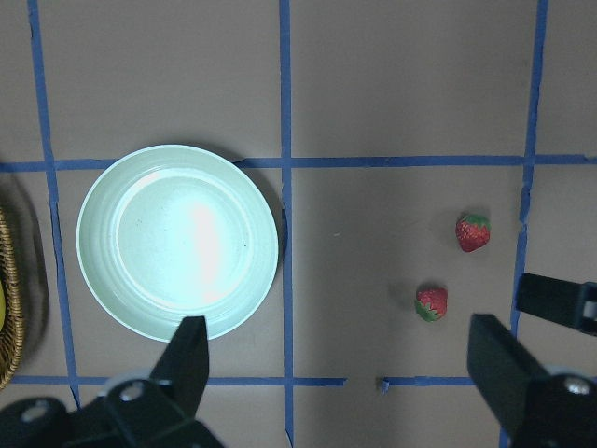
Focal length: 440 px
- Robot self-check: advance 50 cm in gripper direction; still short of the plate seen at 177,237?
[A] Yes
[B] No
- [B] No
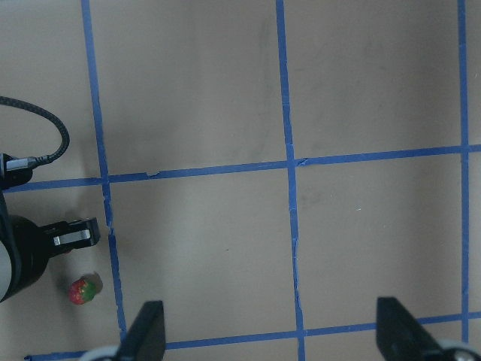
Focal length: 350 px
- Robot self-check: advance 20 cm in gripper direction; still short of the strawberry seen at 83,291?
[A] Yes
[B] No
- [A] Yes
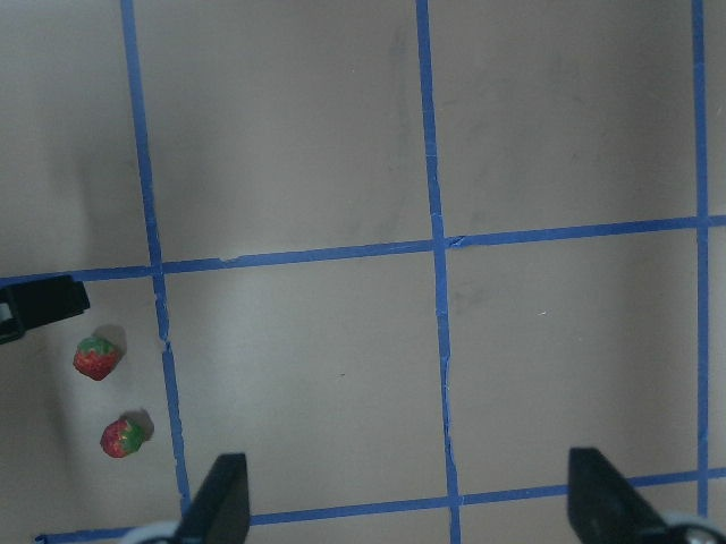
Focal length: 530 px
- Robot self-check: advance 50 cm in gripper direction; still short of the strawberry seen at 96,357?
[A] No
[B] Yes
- [A] No
